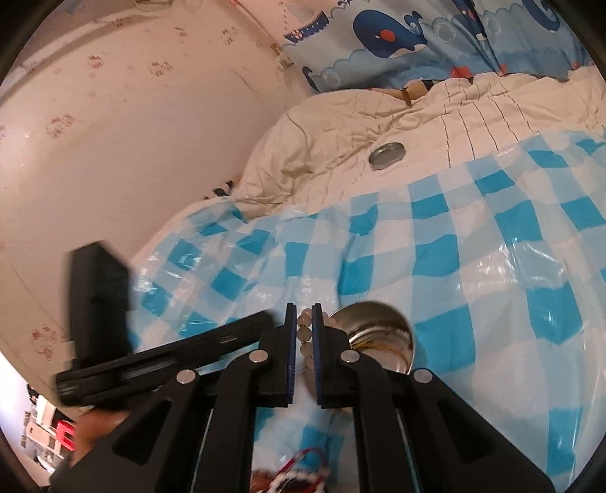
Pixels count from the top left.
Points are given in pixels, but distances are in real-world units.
**Next, the distance between point (x=427, y=198) and point (x=339, y=281). Reply in plain English.**
Measured point to point, point (x=427, y=198) and point (x=339, y=281) are 195 millimeters apart.

**Next, the distance between point (x=194, y=159) and point (x=153, y=105). Reply in plain English.**
Measured point to point, point (x=194, y=159) and point (x=153, y=105) are 317 millimeters apart.

**Next, the distance between point (x=411, y=141) and point (x=397, y=277). Reply in plain English.**
Measured point to point, point (x=411, y=141) and point (x=397, y=277) are 432 millimeters apart.

**Report the depth value at point (x=411, y=141). Reply in plain English.**
From the look of it, point (x=411, y=141) is 495 millimeters from the camera.

**Which is farther from the spot the photo was taken from, point (x=194, y=159) or point (x=427, y=198)? Reply in plain English.**
Of point (x=194, y=159) and point (x=427, y=198), the camera is farther from point (x=194, y=159).

**Compare the depth of point (x=153, y=105) and point (x=339, y=281); which is closer to the camera? Reply in plain English.**
Checking point (x=153, y=105) against point (x=339, y=281), the one with less depth is point (x=339, y=281).

**Point (x=397, y=277) — depth? Reply in plain English.**
The camera depth at point (x=397, y=277) is 248 millimeters.

**How far from the camera would you say point (x=308, y=430) is? Reply in plain English.**
In this image, the depth of point (x=308, y=430) is roughly 178 millimeters.

